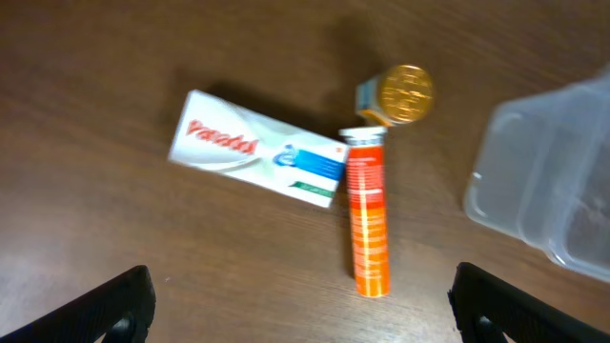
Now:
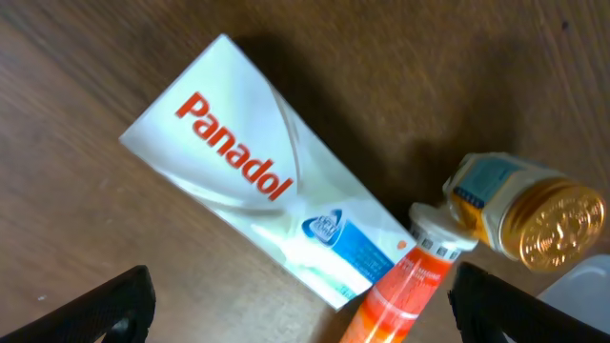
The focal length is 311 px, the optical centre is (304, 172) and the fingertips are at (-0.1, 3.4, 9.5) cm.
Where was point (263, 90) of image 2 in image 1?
[222, 104]
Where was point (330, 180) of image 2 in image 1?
[276, 131]
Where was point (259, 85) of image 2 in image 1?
[218, 103]
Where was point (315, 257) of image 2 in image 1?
[292, 177]
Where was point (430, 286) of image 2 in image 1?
[374, 166]
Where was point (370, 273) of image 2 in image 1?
[331, 174]
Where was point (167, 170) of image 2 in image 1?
[193, 162]
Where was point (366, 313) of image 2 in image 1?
[351, 206]
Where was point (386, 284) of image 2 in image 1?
[349, 179]
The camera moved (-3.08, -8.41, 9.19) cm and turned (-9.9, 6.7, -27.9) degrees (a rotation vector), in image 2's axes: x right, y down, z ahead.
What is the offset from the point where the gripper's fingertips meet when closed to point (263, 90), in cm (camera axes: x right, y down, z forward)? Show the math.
In image 1: (222, 104)
Lens distortion: small
Corrected for the turn = (222, 104) rotated by (9.9, -6.7, 27.9) degrees = (236, 0)
Parallax in y = 0 - 90 = -90 px
Pixels from centre = 0 - 172 = -172 px
Depth = (focal length * move down - pixels from centre * move ahead) / parallax = (311 * (-8.41) - (-172) * 9.19) / (-90) = (-2615.51 - (-1580.68)) / (-90) = -1034.83 / (-90) = 11.5 cm
Right of the camera = (x - centre x) * depth / focal length = (263 - 304) * 11.5 / 311 = -1.5 cm
Down from the camera = (y - centre y) * depth / focal length = (90 - 172) * 11.5 / 311 = -3.0 cm
From the fingertips = (right, down, depth) - fingertips = (-1.5, -3.0, 11.5) - (-0.1, 3.4, 9.5) = (-1.4, -6.4, 2.0) cm
Between the fingers? no
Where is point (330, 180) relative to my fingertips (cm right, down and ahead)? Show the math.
In image 1: (276, 131)
Lens distortion: small
Corrected for the turn = (276, 131) rotated by (9.9, -6.7, 27.9) degrees = (275, 58)
Parallax in y = 58 - 180 = -122 px
Pixels from centre = 58 - 172 = -114 px
Depth = (focal length * move down - pixels from centre * move ahead) / parallax = (311 * (-8.41) - (-114) * 9.19) / (-122) = (-2615.51 - (-1047.66)) / (-122) = -1567.85 / (-122) = 12.9 cm
Right of the camera = (x - centre x) * depth / focal length = (330 - 304) * 12.9 / 311 = 1.1 cm
Down from the camera = (y - centre y) * depth / focal length = (180 - 172) * 12.9 / 311 = 0.3 cm
From the fingertips = (right, down, depth) - fingertips = (1.1, 0.3, 12.9) - (-0.1, 3.4, 9.5) = (1.2, -3.1, 3.4) cm
Between the fingers? no
